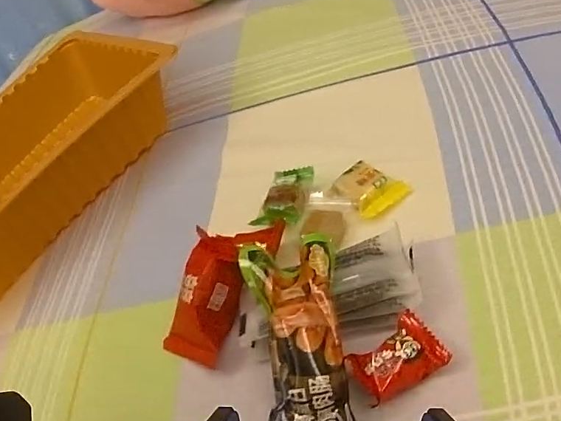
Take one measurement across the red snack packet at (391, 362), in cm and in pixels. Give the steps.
Physical size ≈ 3.6 cm
Opposite edges: (362, 385), (432, 331)
Size in the image = sqrt((432 - 362)^2 + (385 - 331)^2) = 88 px
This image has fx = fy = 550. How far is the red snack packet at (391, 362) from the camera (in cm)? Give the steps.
Depth = focal length * physical size / size in the image = 550 * 3.6 / 88 = 22.5 cm
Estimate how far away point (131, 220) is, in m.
0.37
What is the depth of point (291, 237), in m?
0.30
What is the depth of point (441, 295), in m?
0.26
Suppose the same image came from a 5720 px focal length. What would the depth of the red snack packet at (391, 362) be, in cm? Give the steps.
Depth = focal length * physical size / size in the image = 5720 * 3.6 / 88 = 234.0 cm
